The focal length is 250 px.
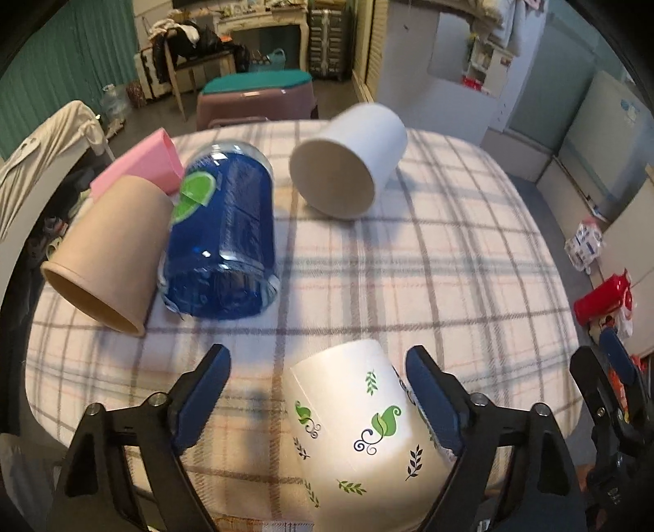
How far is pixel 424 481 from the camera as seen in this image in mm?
63

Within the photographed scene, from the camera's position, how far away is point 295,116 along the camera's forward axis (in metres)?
0.55

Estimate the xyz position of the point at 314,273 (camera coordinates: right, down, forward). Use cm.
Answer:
(-0.3, -0.5, 17.6)

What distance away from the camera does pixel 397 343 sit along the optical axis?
0.499ft

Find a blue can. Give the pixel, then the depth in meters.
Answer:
[225, 237], 0.113 meters

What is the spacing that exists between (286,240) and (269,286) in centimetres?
7.0

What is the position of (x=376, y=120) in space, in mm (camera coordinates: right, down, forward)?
(47, -127, 168)

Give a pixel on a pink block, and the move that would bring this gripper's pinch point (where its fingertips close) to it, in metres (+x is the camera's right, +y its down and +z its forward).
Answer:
[139,164], offset (-0.162, -0.140, 0.038)

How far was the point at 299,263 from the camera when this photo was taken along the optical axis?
18.0cm

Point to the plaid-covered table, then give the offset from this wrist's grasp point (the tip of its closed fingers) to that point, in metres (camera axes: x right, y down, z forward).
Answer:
(450, 262), offset (0.106, -0.049, 0.052)

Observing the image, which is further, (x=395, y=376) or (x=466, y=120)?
(x=466, y=120)

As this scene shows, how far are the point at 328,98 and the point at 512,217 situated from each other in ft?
5.85

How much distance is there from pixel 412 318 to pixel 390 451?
0.10m

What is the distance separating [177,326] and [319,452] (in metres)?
0.13

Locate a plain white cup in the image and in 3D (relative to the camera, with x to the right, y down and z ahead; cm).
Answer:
[348,160], at (1.9, -7.7, 14.9)

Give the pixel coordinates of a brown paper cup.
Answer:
(110,254)

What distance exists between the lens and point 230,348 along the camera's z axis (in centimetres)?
14.9

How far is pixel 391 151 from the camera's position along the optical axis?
0.572 ft

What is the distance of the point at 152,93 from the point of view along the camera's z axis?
5.176 ft

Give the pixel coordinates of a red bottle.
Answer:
(601, 299)

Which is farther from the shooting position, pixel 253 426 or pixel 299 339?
pixel 299 339

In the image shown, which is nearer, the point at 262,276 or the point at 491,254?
the point at 262,276

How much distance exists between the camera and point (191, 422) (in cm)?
6.6
